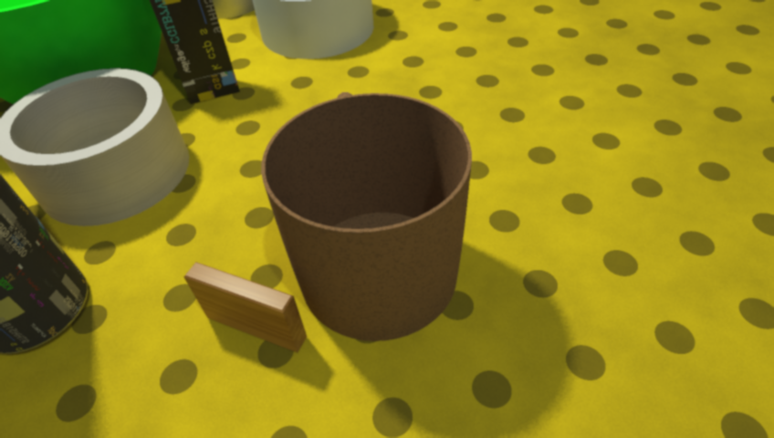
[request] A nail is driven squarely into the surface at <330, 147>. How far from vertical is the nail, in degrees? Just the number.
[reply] 89
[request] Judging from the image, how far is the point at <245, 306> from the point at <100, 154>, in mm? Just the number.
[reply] 126
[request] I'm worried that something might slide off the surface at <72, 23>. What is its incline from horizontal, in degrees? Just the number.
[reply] 72
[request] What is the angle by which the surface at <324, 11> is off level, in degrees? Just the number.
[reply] 90
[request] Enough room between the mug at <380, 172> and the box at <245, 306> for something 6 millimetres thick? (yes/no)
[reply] Yes.
